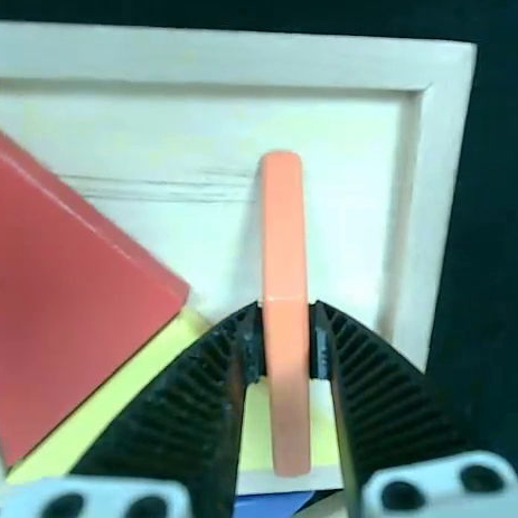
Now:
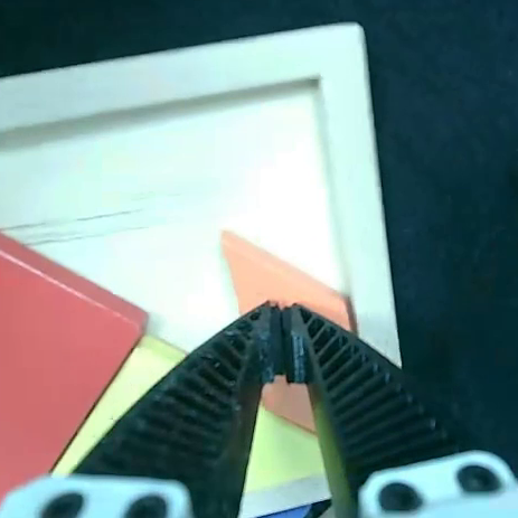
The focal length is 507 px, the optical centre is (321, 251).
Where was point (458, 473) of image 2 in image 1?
on the gripper
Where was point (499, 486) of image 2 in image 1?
on the gripper
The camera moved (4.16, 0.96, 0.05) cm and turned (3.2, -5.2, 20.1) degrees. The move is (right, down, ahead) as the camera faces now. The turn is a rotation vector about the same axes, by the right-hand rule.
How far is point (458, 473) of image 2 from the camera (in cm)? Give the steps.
Match in image 1: it moves with the camera, so can't triangulate
Depth by eye ≈ 7.7 cm
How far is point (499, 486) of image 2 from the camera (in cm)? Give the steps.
Match in image 1: it moves with the camera, so can't triangulate
Depth by eye ≈ 7.5 cm
